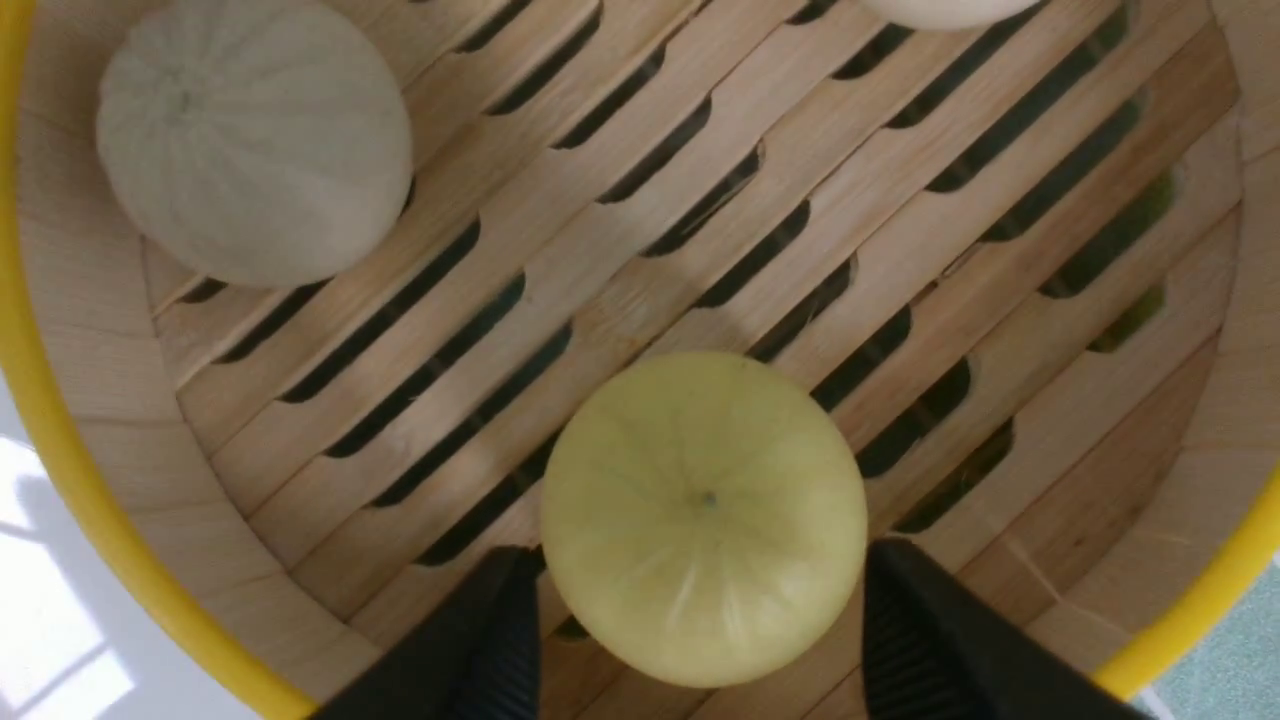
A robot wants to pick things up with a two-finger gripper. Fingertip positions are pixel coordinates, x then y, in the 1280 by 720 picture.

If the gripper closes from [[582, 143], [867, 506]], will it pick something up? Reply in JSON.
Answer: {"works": false, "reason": "slips"}

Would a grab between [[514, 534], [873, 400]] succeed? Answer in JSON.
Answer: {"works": true}

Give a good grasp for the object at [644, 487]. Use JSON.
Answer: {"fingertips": [[504, 462], [907, 543]]}

